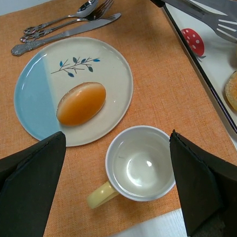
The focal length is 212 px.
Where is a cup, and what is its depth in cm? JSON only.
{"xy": [140, 162], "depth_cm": 31.7}
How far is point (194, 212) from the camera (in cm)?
10.0
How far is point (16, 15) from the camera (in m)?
0.438
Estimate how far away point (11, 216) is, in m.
0.076
